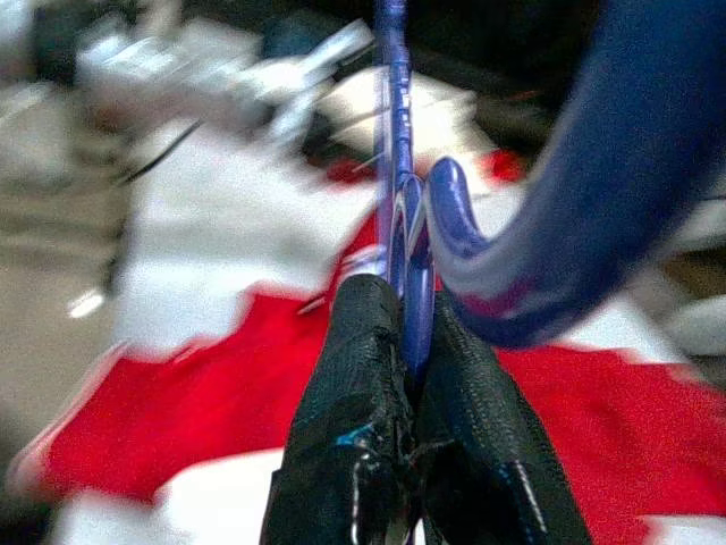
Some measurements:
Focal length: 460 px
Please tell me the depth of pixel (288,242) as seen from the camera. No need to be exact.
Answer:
Maybe 0.50 m.
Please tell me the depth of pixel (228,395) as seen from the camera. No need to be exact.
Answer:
Maybe 0.29 m.
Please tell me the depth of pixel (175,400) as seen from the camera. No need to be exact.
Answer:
Maybe 0.28 m.
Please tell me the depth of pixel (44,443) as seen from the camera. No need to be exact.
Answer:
Maybe 0.27 m.
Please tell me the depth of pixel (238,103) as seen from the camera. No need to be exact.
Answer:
Maybe 0.35 m.
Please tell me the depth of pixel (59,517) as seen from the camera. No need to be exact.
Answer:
Maybe 0.25 m.
